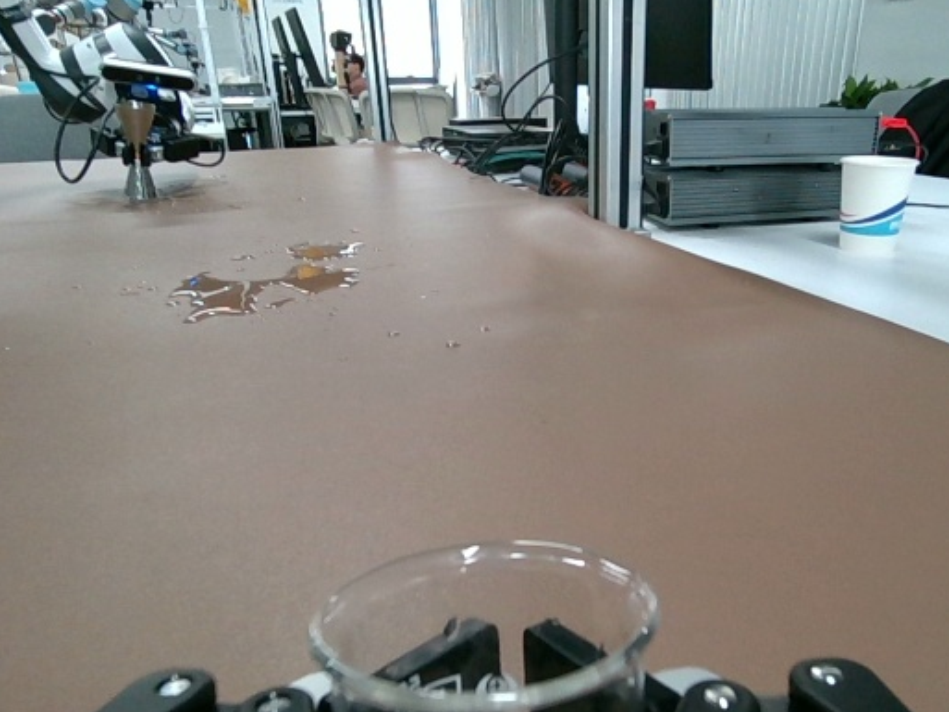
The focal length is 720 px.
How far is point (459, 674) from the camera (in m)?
0.125
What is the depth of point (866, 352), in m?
0.414
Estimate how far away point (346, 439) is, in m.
0.320
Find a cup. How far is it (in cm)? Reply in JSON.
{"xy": [483, 662], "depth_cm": 13.3}
